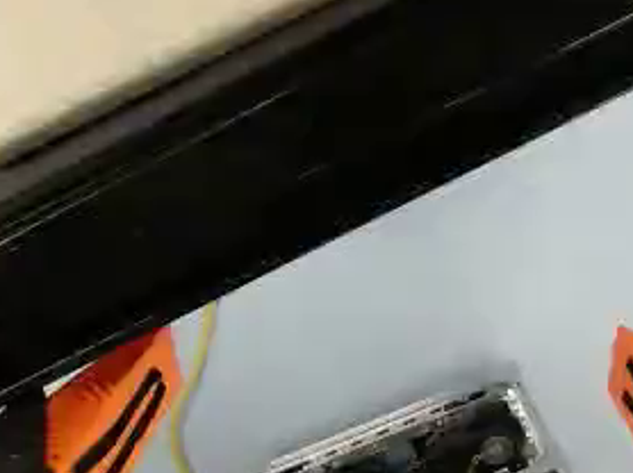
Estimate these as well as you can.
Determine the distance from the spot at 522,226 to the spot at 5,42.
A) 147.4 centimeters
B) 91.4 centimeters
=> B) 91.4 centimeters
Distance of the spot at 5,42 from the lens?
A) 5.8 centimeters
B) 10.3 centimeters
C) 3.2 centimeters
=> B) 10.3 centimeters
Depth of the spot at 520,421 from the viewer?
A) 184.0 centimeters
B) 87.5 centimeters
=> B) 87.5 centimeters
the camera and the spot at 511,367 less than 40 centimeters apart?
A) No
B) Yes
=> A) No
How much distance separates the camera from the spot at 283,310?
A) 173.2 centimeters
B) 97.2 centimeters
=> B) 97.2 centimeters
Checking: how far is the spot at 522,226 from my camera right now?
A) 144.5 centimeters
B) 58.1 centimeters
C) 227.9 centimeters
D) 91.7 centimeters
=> D) 91.7 centimeters
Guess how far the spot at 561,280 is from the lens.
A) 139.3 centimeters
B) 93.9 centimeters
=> B) 93.9 centimeters
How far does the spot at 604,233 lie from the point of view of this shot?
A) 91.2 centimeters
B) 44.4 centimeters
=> A) 91.2 centimeters
